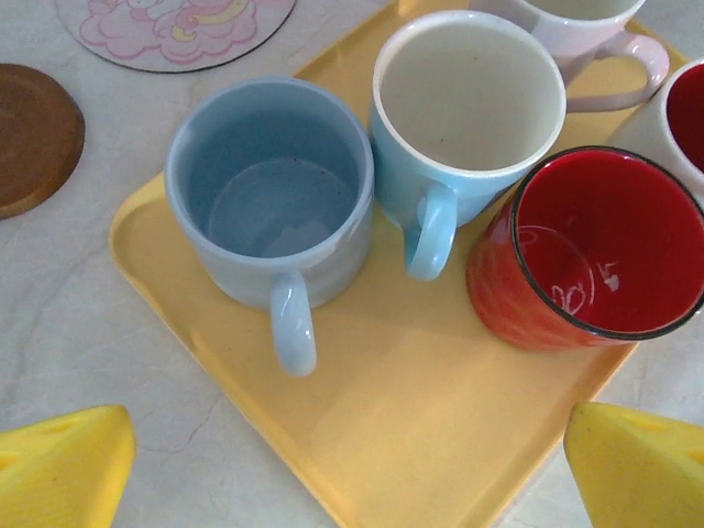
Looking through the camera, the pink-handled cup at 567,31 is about 198 millimetres away.
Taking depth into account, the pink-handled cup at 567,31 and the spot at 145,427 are 292 millimetres apart.
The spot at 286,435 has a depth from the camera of 233 millimetres.
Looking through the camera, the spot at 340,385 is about 243 millimetres away.
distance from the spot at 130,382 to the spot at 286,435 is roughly 93 millimetres
